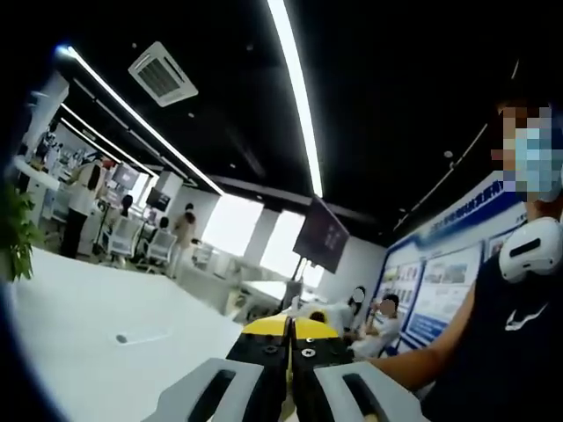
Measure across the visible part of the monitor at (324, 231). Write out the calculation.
Actual size ≈ 34.7 cm
Edge pixels: (312, 263), (332, 213)
Size in pixels = sqrt((332 - 312)^2 + (263 - 213)^2) = 54 px
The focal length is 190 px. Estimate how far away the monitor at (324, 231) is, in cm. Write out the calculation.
Distance = focal length * actual size / size in pixels = 190 * 34.7 / 54 = 122.1 cm
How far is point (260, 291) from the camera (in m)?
2.272
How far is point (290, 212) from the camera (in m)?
5.185
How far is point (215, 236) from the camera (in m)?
5.183
